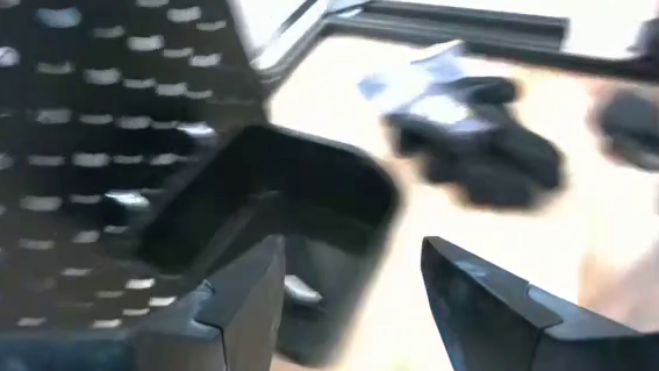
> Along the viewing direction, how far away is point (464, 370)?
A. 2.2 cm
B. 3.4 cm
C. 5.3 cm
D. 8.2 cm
D
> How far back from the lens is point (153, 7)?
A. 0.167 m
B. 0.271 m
A
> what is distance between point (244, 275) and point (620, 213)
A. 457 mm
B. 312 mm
B
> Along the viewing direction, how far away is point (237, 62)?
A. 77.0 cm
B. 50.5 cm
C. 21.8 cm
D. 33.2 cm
C
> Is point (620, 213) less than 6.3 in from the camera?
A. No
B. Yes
A
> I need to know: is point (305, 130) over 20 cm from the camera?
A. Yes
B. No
A
